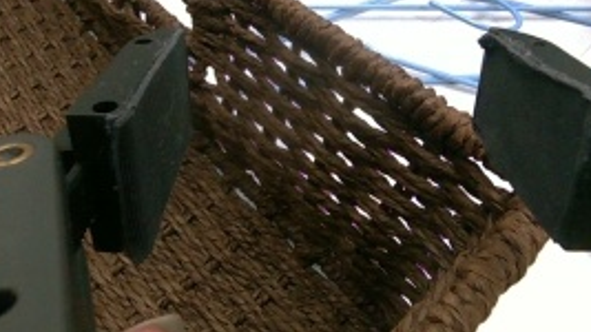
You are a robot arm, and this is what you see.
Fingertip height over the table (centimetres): 13.4
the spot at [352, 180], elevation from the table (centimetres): 7.1
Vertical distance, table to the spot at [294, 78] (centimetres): 9.1
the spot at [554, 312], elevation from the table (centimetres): 0.0
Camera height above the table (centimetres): 21.1
